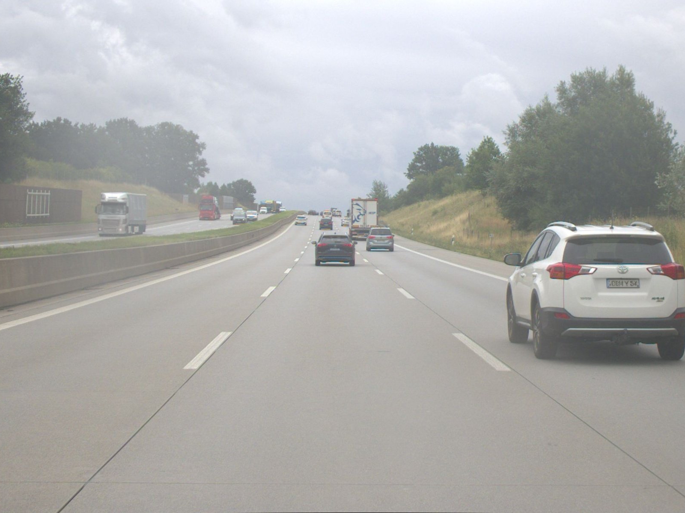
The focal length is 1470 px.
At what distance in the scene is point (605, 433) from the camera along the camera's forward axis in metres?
11.4

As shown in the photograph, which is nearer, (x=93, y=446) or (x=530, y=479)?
(x=530, y=479)

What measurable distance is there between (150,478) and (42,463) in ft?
3.41

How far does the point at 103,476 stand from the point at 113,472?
171mm

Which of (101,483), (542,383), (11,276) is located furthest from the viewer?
(11,276)

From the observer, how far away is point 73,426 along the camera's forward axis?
11.5 meters

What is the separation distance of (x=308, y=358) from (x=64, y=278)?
17.7 m

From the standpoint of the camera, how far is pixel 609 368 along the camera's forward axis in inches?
664

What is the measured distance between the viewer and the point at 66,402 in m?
13.2

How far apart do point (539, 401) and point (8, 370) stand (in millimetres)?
5971

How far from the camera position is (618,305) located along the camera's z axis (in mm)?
15651

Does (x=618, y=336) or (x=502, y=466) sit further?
(x=618, y=336)

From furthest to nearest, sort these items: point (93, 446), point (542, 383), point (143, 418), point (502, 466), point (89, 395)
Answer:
point (542, 383) > point (89, 395) > point (143, 418) > point (93, 446) > point (502, 466)

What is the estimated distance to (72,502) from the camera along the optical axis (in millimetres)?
8319

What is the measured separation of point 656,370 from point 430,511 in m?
9.37

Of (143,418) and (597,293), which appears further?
(597,293)

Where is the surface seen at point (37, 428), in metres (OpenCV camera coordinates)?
(-2.36, 1.32, 11.40)

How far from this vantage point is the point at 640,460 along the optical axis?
10.1 meters

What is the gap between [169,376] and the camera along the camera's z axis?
610 inches

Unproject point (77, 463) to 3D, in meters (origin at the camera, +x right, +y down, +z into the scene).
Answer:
(-1.75, 1.36, 9.72)

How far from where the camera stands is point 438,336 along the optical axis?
21861 millimetres

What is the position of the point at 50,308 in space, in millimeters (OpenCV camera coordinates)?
(-5610, 983, 28257)

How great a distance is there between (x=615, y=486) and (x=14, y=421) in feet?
16.8
